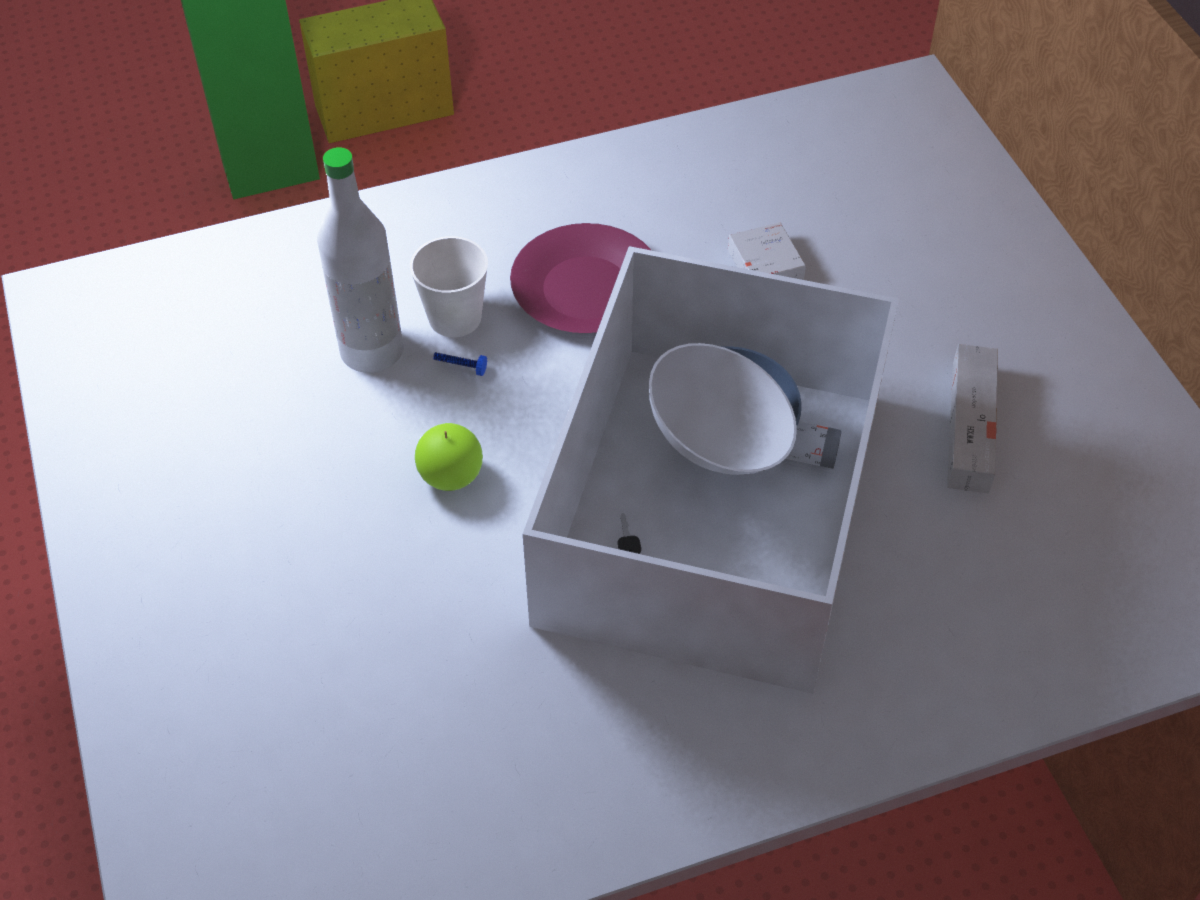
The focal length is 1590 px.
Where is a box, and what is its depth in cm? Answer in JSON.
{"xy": [766, 251], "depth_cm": 194.5}
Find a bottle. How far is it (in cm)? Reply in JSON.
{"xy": [358, 273], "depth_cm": 173.4}
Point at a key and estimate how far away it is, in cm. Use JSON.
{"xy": [628, 539], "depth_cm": 171.1}
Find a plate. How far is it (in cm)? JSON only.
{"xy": [571, 274], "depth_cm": 195.6}
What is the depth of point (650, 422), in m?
1.81
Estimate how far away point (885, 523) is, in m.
1.73
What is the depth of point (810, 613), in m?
1.49
